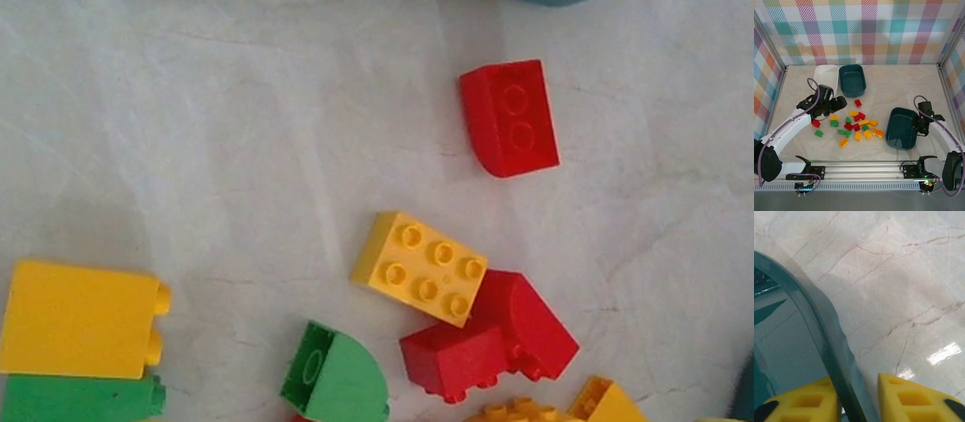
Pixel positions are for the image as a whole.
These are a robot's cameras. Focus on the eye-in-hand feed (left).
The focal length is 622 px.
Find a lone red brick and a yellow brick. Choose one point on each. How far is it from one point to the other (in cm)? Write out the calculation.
Lone red brick: at (508, 119), depth ~ 26.5 cm
Yellow brick: at (420, 269), depth ~ 24.7 cm
Offset in the image plane ~ 7.3 cm
Depth offset = 26.5 - 24.7 = 1.8 cm
Distance = sqrt(offset in the image plane**2 + depth offset**2) = sqrt(7.3**2 + 1.8**2) = 7.5 cm
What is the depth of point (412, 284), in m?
0.245
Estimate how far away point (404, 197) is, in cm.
26.6
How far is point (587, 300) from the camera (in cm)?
31.5
